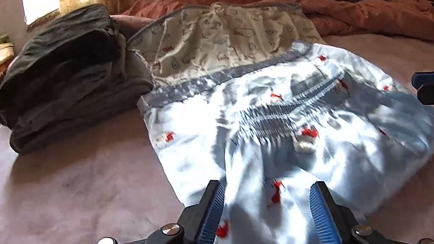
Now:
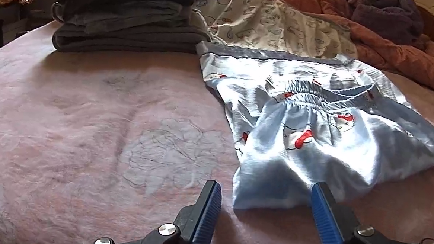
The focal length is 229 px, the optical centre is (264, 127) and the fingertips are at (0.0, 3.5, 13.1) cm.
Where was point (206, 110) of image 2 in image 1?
[158, 195]
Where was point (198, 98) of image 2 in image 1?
[148, 180]
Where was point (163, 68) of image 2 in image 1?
[112, 145]
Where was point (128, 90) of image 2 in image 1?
[87, 190]
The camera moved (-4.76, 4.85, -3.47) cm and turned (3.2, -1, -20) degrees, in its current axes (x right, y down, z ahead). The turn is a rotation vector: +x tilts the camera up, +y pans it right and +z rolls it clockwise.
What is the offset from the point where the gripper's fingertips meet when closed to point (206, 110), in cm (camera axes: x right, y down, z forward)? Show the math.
Match in image 1: (158, 195)
Lens distortion: too large to triangulate
Estimated depth ≈ 20.7 cm
Right of the camera ≈ -5.4 cm
Down from the camera ≈ -1.6 cm
From the fingertips = (right, down, depth) − fingertips = (-5.4, -1.6, 20.7) − (0.0, 3.5, 13.1) = (-5.4, -5.1, 7.6) cm
Between the fingers? no
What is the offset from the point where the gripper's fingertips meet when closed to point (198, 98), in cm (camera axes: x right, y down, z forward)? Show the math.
Match in image 1: (148, 180)
Lens distortion: too large to triangulate
Estimated depth ≈ 22.3 cm
Right of the camera ≈ -6.6 cm
Down from the camera ≈ -2.8 cm
From the fingertips = (right, down, depth) − fingertips = (-6.6, -2.8, 22.3) − (0.0, 3.5, 13.1) = (-6.6, -6.3, 9.2) cm
Between the fingers? no
